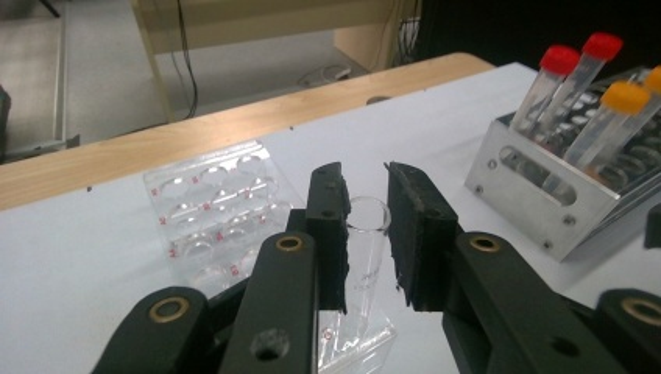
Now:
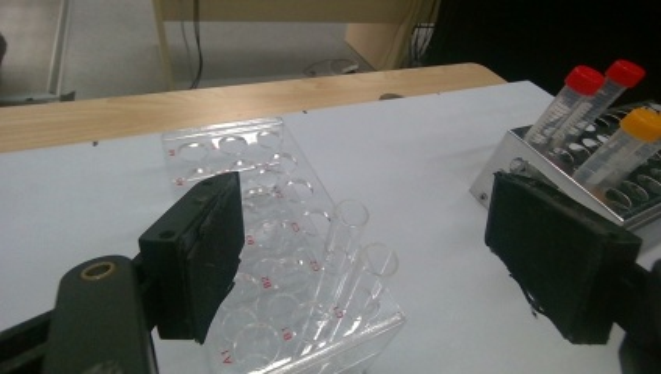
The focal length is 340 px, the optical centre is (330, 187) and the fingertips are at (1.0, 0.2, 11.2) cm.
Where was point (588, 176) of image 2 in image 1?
[579, 156]
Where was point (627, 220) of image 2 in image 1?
[624, 196]
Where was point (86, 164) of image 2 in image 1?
[80, 211]
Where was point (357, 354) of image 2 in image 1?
[355, 371]
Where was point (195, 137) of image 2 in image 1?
[176, 173]
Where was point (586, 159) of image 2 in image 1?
[575, 139]
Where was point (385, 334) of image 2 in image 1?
[378, 349]
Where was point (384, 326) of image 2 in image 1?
[373, 342]
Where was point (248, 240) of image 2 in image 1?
[233, 271]
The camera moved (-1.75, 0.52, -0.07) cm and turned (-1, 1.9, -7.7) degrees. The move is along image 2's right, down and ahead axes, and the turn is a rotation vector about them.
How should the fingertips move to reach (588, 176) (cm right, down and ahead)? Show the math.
Same point in image 1: (579, 156)
Lens distortion: small
Without the rotation = (579, 156) rotated by (1, -1.9, 7.7) degrees = (565, 183)
Shift in x = 565 - 588 = -23 px
Pixels from centre = 565 - 330 = 235 px
Depth = (focal length * move right - pixels from centre * move ahead) / shift = (340 * (-1.75) - 235 * (-0.07)) / (-23) = (-595 - (-16.45)) / (-23) = -578.55 / (-23) = 25.2 cm
Right of the camera ~ 19.4 cm
Down from the camera ~ -0.8 cm
Offset = (right, down, depth) - fingertips = (19.4, -0.8, 25.2) - (1.0, 0.2, 11.2) = (18.4, -1.0, 14.0) cm
Would the fingertips close on that exact spot? no
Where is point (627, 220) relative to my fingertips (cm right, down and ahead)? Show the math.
Same point in image 1: (624, 196)
Lens distortion: small
Without the rotation = (624, 196) rotated by (1, -1.9, 7.7) degrees = (601, 227)
Shift in x = 601 - 627 = -26 px
Pixels from centre = 601 - 330 = 271 px
Depth = (focal length * move right - pixels from centre * move ahead) / shift = (340 * (-1.75) - 271 * (-0.07)) / (-26) = (-595 - (-18.97)) / (-26) = -576.03 / (-26) = 22.2 cm
Right of the camera ~ 19.7 cm
Down from the camera ~ 2.2 cm
Offset = (right, down, depth) - fingertips = (19.7, 2.2, 22.2) - (1.0, 0.2, 11.2) = (18.7, 2.0, 11.0) cm
Would the fingertips close on that exact spot? no
